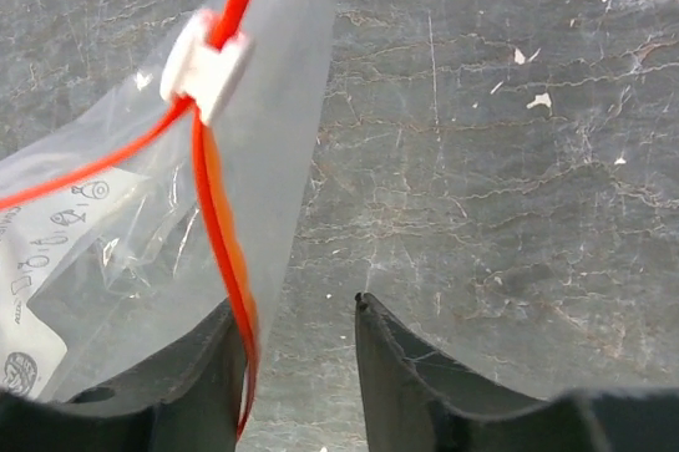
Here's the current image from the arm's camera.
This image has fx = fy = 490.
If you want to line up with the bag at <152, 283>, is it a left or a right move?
left

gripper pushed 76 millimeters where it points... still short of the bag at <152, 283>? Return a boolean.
true

